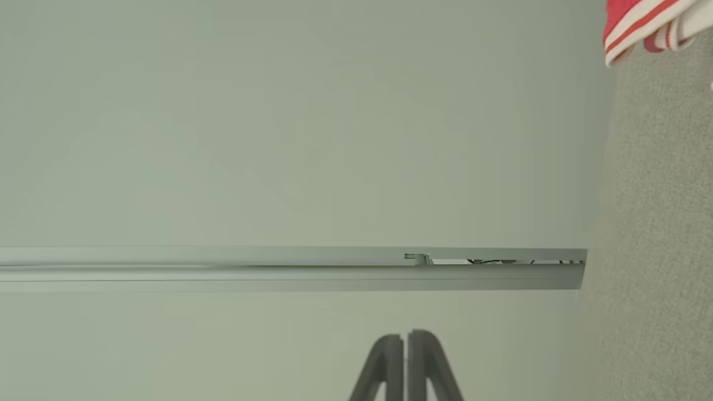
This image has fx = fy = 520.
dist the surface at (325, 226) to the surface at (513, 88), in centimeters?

30.5 centimeters

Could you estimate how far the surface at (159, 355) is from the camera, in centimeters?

82.3 centimeters

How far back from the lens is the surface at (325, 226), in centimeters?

73.6 centimeters

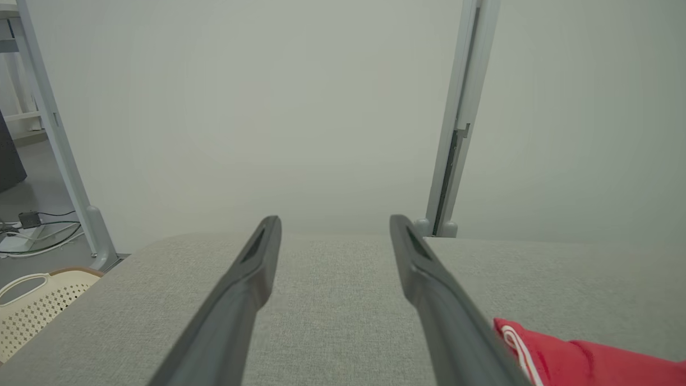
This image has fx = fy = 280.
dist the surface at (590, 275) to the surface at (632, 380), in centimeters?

20.2 centimeters

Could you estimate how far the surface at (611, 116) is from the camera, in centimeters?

62.9 centimeters

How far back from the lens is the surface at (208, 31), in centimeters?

61.4 centimeters

